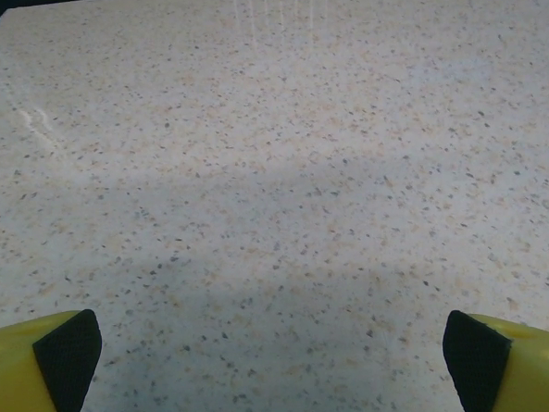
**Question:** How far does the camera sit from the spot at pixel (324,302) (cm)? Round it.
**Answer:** 17 cm

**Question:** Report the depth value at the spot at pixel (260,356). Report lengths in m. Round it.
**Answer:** 0.15 m

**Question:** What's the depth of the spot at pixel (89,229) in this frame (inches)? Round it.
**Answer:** 8 in

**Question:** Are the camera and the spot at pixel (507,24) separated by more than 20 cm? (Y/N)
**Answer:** Y

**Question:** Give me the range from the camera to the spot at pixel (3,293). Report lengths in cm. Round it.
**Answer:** 18 cm

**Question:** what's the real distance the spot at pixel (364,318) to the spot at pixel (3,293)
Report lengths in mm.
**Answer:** 180 mm

